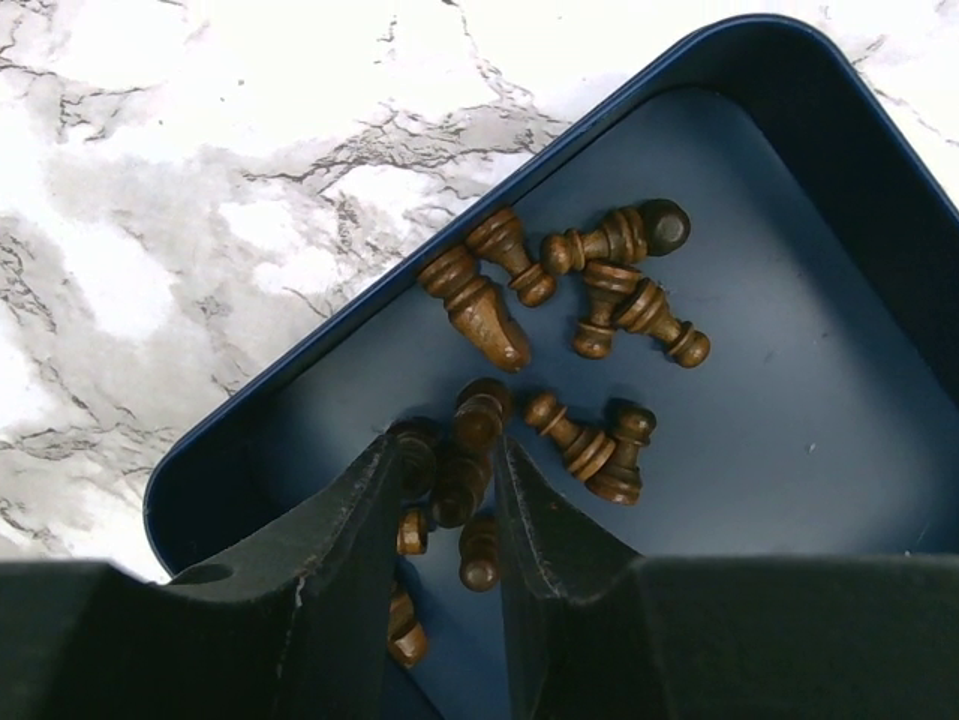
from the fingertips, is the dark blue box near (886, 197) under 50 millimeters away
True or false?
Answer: False
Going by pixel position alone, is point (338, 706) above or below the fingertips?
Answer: Below
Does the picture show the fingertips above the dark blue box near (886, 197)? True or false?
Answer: False
